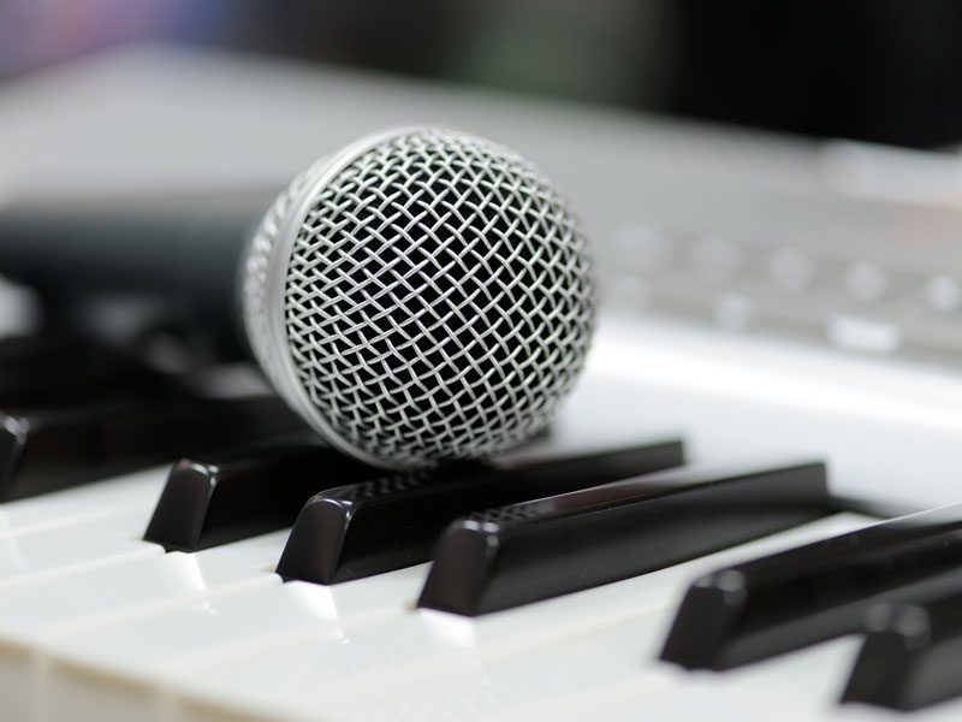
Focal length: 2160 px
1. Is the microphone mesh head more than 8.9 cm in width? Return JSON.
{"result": false}
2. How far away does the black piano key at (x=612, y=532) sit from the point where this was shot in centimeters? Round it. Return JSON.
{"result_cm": 31}
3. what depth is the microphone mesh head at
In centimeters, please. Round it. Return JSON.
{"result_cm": 31}
